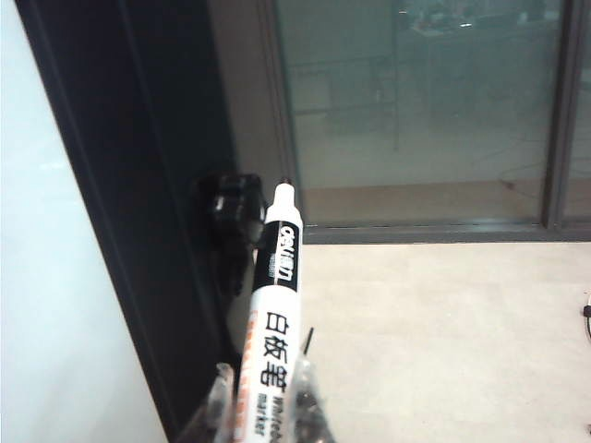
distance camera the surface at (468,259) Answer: ~65.5in
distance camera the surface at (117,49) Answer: ~3.2in
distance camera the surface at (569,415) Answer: ~39.3in
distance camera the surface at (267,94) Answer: ~63.9in
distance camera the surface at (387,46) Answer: ~61.2in
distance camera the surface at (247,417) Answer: ~3.4in
